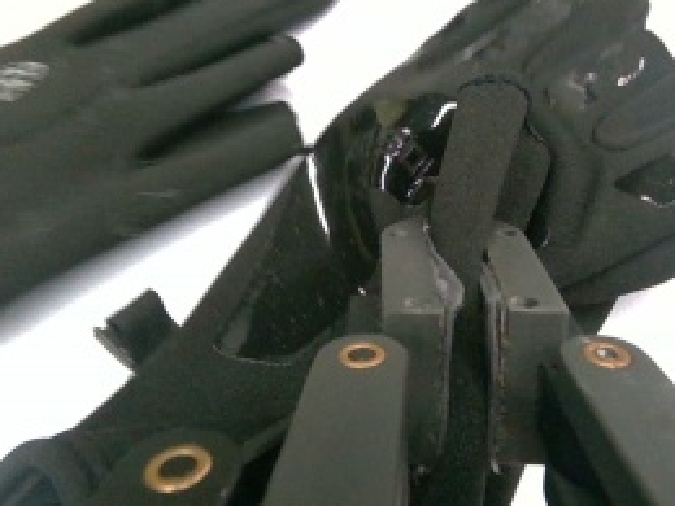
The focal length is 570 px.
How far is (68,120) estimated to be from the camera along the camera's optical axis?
0.513ft

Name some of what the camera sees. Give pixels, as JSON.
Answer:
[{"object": "held glove", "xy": [655, 118]}]

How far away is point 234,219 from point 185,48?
0.191 feet

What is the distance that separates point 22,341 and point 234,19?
10.5 cm

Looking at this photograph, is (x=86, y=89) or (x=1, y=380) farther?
(x=86, y=89)

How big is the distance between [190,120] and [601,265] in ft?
0.372

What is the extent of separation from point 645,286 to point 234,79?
0.395ft

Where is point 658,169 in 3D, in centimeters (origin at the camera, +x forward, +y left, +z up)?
(12.1, -7.3, 1.9)

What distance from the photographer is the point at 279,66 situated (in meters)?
0.168

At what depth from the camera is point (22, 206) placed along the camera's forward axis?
0.149 metres

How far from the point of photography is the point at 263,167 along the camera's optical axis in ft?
0.506

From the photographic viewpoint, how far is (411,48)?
0.557ft

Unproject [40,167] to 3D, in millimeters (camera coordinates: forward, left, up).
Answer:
(152, 75, 22)

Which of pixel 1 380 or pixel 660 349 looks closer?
pixel 660 349

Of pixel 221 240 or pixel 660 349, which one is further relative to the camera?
pixel 221 240

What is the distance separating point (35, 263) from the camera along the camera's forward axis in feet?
0.479

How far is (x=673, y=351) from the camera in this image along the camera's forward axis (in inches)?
4.64

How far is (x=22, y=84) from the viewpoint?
0.538ft
